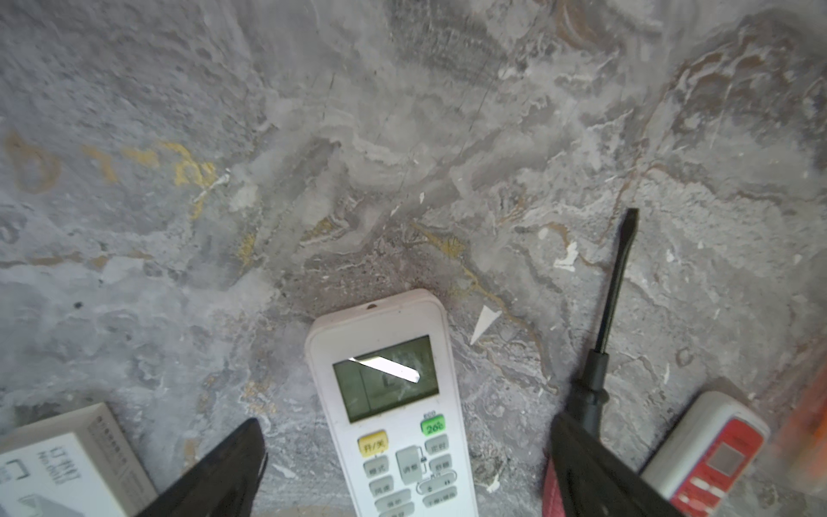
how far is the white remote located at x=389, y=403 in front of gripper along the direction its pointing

Along where the gripper points, the separation between its tips and the white remote located at x=389, y=403 is 0.021 meters.

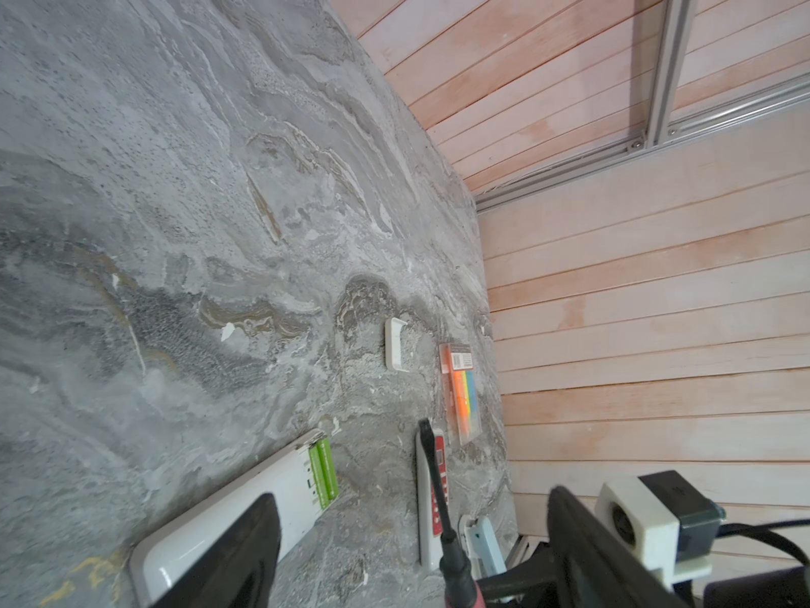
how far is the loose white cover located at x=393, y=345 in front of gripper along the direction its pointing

Along where the gripper points, the separation between its tips and the loose white cover located at x=393, y=345 is 0.262 meters.

